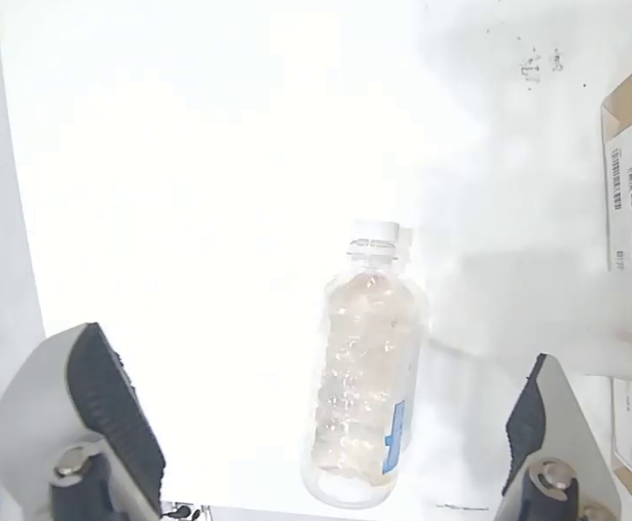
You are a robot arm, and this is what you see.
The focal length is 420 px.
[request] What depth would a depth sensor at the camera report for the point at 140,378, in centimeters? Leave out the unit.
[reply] 35.1
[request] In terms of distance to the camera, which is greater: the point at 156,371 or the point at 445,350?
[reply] point at 156,371
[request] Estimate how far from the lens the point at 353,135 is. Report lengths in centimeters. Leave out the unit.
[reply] 29.9
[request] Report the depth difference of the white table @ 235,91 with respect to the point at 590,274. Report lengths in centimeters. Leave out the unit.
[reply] 6.2
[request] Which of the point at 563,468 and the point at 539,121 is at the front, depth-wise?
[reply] point at 563,468
